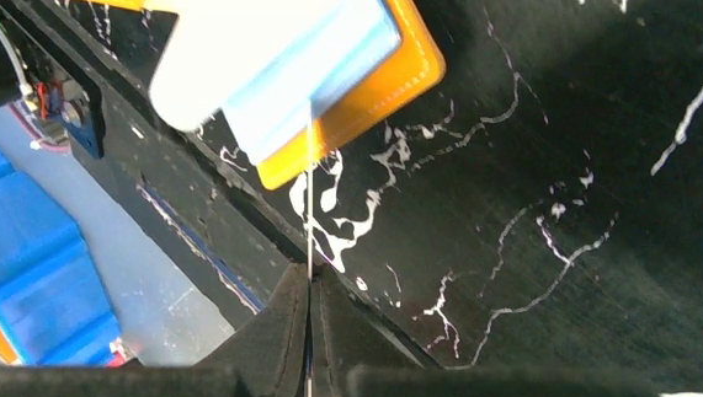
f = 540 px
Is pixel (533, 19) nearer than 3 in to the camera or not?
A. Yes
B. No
B
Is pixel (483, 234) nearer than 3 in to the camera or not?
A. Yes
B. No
B
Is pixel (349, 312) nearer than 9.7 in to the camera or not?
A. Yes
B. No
A
